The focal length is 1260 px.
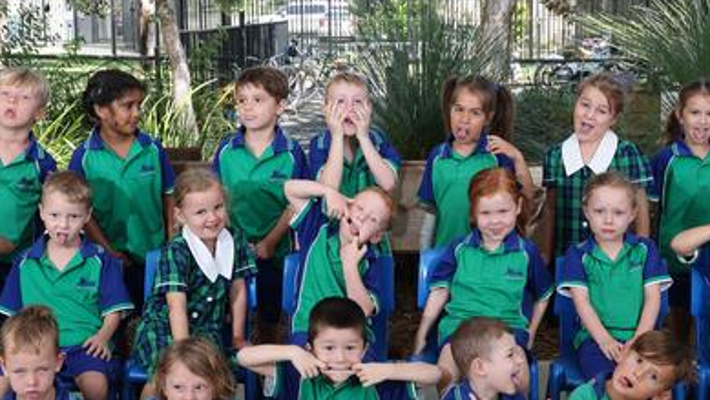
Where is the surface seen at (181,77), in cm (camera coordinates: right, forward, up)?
(-132, 967, 93)

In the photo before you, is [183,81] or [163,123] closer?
[163,123]

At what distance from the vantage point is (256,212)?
465cm

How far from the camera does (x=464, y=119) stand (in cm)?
455

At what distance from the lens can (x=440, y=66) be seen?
627cm

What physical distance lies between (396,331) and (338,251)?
1.61 metres

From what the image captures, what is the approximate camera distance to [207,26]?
13.7m

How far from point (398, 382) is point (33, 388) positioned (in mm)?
1042

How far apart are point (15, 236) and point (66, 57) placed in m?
6.13

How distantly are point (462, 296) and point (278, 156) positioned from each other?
0.98 m

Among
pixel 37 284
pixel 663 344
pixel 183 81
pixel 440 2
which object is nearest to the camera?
pixel 663 344

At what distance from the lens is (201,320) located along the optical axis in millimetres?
4061

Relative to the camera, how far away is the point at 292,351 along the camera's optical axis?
3.66m

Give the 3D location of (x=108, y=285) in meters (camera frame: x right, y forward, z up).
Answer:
(-0.79, 4.06, -0.28)

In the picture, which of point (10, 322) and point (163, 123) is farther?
point (163, 123)

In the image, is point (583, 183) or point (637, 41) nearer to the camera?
point (583, 183)

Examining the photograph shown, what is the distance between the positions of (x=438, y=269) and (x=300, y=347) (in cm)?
64

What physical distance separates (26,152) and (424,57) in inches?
93.1

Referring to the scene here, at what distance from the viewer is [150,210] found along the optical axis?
183 inches

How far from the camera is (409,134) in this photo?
613cm

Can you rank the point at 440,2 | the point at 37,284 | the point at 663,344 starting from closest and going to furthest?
the point at 663,344 < the point at 37,284 < the point at 440,2

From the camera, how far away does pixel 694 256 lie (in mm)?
4187

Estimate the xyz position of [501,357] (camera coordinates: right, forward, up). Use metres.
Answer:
(0.40, 3.44, -0.43)
